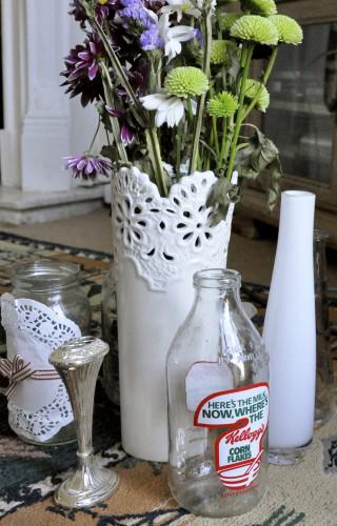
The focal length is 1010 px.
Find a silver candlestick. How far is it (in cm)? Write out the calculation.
Position in the image: (81, 400)
Edge pixels: (79, 339), (87, 505)
Apparent size = √((87 − 79)² + (505 − 339)²) = 166 px
Real size ≈ 12.8 cm
Distance from the camera = focal length × real size / apparent size = 1010 × 12.8 / 166 = 77.9 cm
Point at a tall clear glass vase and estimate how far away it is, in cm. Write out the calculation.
Position in the image: (322, 335)
Edge pixels: (318, 229), (324, 423)
Apparent size = √((324 − 318)² + (423 − 229)²) = 194 px
Real size ≈ 17.4 cm
Distance from the camera = focal length × real size / apparent size = 1010 × 17.4 / 194 = 90.6 cm
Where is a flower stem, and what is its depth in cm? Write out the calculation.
Position in the image: (203, 96)
Edge pixels: (193, 172), (210, 5)
Apparent size = √((210 − 193)² + (172 − 5)²) = 168 px
Real size ≈ 12.6 cm
Distance from the camera = focal length × real size / apparent size = 1010 × 12.6 / 168 = 75.8 cm
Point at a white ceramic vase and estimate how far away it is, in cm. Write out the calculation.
Position in the image: (156, 291)
Edge pixels: (137, 456), (175, 184)
Apparent size = √((175 − 137)² + (456 − 184)²) = 275 px
Real size ≈ 22.0 cm
Distance from the camera = focal length × real size / apparent size = 1010 × 22.0 / 275 = 80.8 cm
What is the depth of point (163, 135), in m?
0.83
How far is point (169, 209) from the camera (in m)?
0.79
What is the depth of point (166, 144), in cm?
82.8
